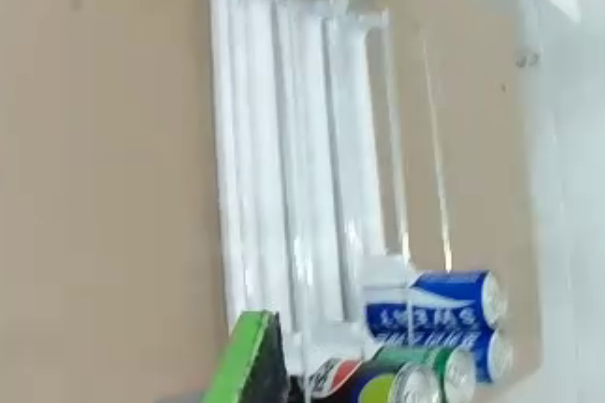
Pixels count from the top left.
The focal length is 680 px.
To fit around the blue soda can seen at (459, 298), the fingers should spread 0.051 metres.
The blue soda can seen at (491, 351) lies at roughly 0.559 metres from the camera.
